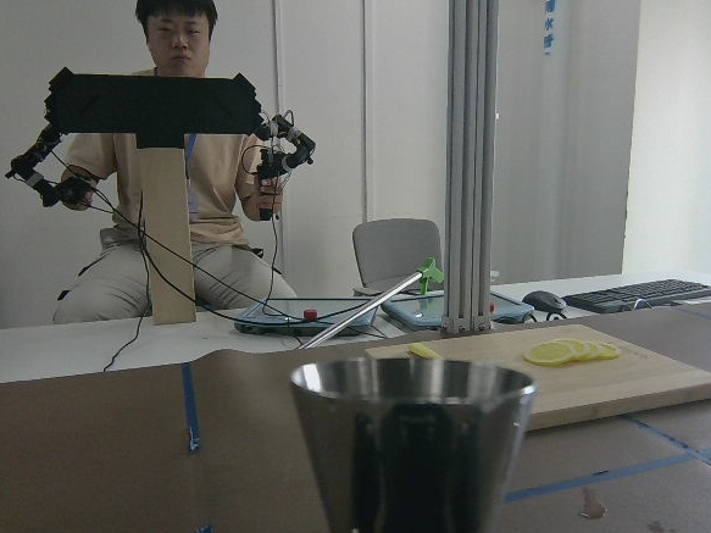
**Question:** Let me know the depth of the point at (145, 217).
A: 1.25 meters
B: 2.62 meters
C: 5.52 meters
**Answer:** A

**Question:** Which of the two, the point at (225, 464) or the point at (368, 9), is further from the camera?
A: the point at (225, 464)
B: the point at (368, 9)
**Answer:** B

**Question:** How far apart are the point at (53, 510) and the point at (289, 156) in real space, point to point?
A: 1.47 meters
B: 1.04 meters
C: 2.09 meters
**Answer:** B

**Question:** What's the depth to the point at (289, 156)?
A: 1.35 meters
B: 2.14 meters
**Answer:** A

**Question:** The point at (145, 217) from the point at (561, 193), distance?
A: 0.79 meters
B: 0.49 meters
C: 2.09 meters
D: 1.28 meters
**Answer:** C

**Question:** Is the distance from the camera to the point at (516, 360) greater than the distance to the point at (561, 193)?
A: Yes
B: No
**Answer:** B

